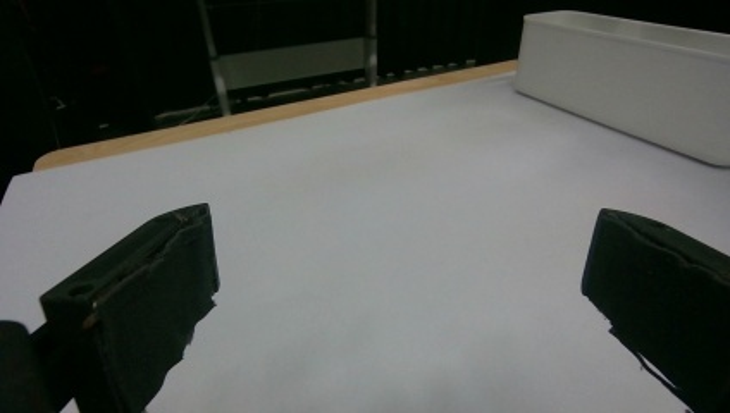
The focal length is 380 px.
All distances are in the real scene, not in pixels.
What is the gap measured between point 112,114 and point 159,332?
2003 mm

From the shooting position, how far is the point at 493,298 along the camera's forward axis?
0.751 ft

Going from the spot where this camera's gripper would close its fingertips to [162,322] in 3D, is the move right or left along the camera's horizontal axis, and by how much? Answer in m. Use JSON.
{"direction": "left", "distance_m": 0.047}

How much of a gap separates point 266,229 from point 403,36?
2.42 metres

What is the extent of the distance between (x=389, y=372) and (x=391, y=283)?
6.1 centimetres

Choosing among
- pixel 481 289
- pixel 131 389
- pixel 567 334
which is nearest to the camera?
pixel 131 389

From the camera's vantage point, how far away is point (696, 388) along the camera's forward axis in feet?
0.21

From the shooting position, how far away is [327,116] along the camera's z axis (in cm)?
45.5

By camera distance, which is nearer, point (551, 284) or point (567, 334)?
point (567, 334)

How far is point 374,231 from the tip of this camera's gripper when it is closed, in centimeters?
16.7

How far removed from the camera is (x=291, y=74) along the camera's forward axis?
1774mm

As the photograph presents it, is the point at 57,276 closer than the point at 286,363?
No

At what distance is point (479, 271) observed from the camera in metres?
0.25

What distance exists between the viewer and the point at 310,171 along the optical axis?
0.35 meters

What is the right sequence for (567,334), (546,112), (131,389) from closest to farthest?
(131,389), (567,334), (546,112)

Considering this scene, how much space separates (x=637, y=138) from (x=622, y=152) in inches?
1.81

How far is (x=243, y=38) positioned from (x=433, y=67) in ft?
4.53

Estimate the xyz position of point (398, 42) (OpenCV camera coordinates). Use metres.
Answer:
(0.216, -1.067, 2.407)

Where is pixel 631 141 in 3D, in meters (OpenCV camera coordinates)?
(0.284, -0.070, 0.396)

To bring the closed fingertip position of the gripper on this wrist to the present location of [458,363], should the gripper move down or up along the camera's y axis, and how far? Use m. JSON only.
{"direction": "down", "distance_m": 0.074}

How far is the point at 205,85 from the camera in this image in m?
1.84

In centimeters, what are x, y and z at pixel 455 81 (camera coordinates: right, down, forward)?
(15.0, -20.8, 61.9)

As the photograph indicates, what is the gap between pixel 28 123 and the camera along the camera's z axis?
1137 mm

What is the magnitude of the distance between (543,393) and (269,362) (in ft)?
0.45

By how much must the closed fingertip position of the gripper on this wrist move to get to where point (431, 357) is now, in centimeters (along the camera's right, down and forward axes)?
(2.5, 7.2, 8.4)

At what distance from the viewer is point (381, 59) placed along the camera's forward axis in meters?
2.43
